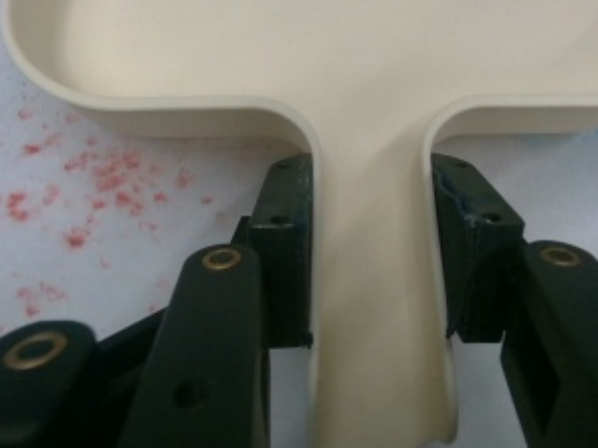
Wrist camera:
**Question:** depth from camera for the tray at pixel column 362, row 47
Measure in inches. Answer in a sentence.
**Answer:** The estimated depth of the tray at pixel column 362, row 47 from the camera is 4.5 in.

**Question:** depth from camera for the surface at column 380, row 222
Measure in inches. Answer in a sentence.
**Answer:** The camera is separated from the surface at column 380, row 222 by 3.9 in.

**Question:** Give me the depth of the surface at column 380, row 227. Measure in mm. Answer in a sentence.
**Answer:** From where the picture was taken, the surface at column 380, row 227 is about 98 mm away.

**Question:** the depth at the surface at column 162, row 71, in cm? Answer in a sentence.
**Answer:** The surface at column 162, row 71 appears at a camera distance of 11.4 cm.

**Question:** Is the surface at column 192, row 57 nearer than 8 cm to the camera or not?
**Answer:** no

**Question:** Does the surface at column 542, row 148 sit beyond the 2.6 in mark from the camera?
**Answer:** yes

